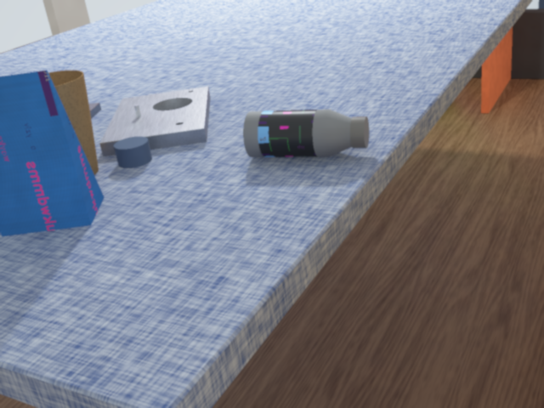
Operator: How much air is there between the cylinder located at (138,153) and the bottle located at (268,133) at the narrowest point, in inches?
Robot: 4.4
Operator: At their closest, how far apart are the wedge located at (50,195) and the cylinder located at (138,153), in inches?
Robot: 2.7
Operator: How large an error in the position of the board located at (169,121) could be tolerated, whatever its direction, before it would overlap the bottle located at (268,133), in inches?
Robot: 2.7
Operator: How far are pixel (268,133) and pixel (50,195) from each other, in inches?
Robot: 8.1
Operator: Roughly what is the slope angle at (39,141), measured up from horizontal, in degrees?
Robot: 90
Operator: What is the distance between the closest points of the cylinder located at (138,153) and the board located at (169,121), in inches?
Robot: 0.4
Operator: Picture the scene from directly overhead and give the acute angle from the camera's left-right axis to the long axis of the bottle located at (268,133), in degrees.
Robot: 16
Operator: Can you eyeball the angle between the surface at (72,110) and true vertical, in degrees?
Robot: 5
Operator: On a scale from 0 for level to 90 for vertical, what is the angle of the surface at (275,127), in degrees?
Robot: 54
